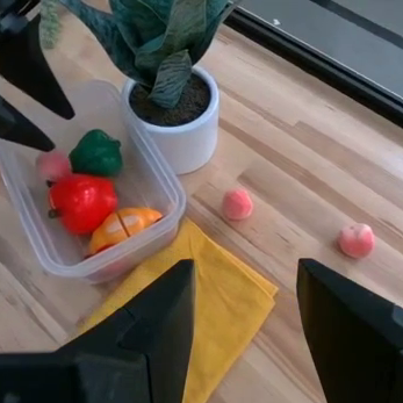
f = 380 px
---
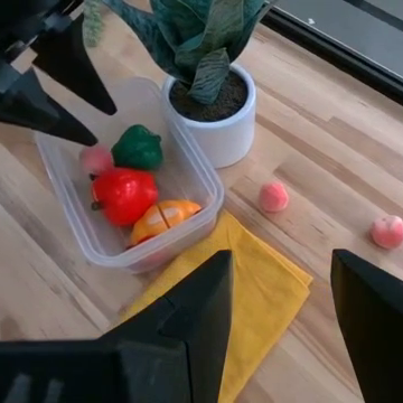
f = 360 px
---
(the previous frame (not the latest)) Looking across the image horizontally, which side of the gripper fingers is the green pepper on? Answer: left
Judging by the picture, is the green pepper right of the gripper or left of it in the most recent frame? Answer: left
